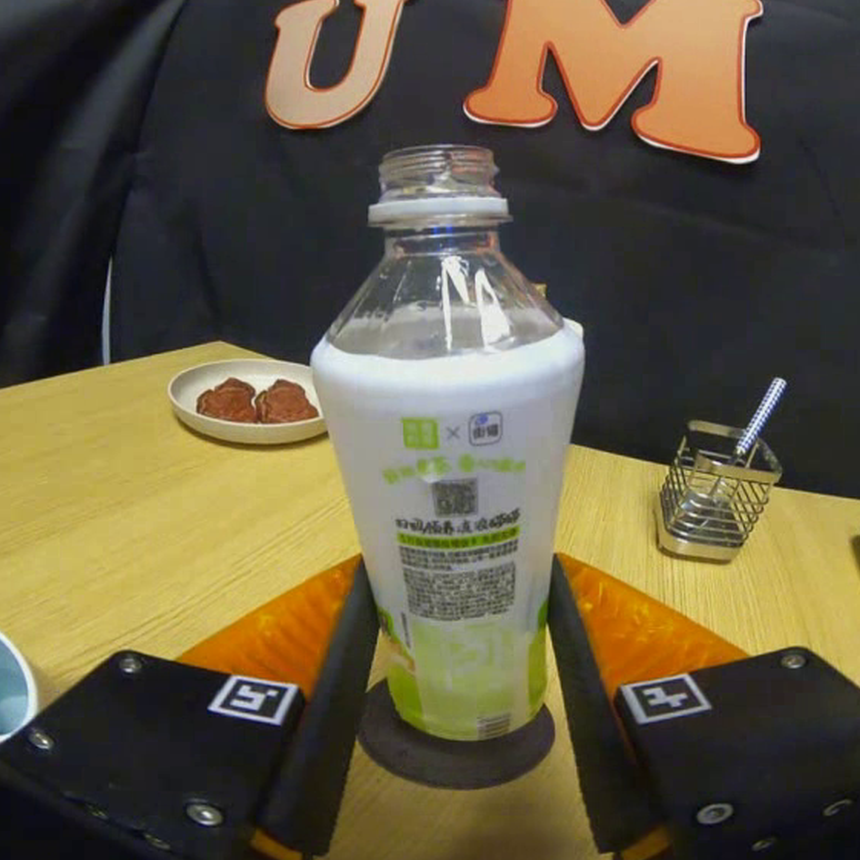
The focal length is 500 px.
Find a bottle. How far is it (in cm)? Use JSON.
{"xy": [448, 350], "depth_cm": 8.7}
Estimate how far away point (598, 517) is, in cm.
30.2
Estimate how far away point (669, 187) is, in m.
0.472
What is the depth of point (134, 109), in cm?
76.3
